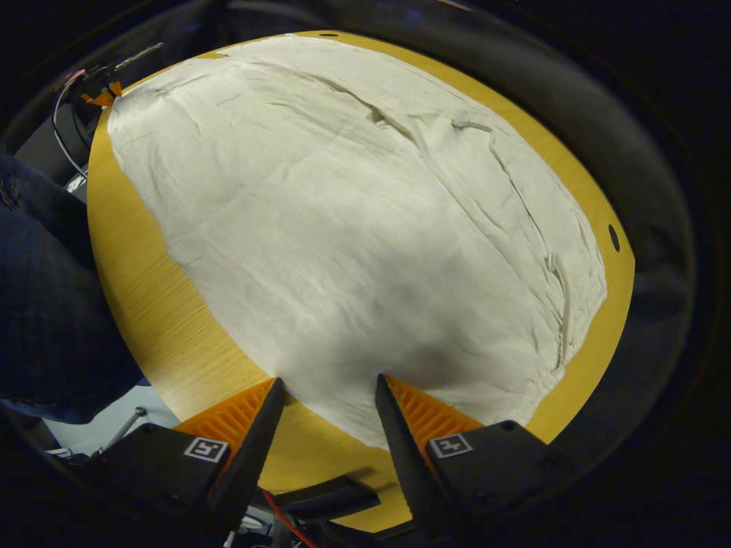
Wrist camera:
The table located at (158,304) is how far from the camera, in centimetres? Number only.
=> 11.9
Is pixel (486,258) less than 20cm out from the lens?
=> Yep
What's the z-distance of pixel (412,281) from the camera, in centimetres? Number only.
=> 14.6
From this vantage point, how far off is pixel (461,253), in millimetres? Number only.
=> 158
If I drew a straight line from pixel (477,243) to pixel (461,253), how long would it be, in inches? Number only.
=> 0.7
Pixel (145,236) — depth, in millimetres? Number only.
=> 124
